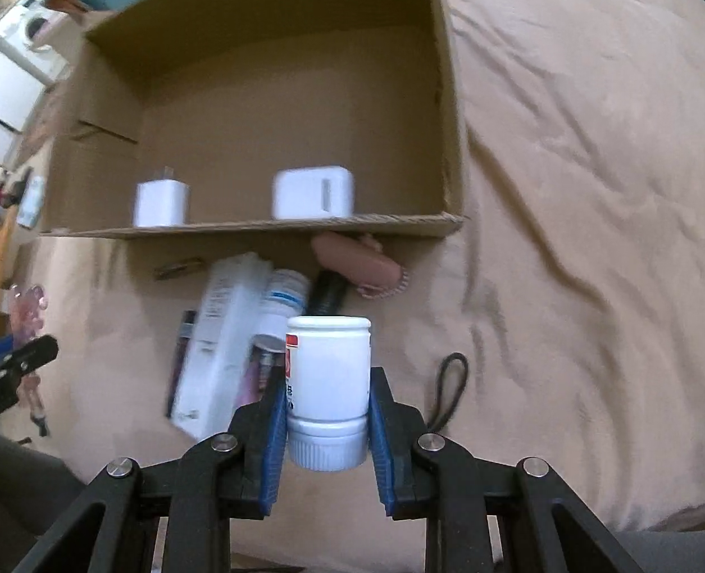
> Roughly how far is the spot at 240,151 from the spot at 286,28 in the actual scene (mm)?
approximately 125 mm
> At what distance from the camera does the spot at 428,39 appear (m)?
approximately 0.211 m
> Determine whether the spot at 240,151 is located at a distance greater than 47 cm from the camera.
no
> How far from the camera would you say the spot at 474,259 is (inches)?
approximately 7.7 in
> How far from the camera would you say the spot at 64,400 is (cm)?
approximately 21.9 cm
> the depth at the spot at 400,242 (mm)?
approximately 206 mm
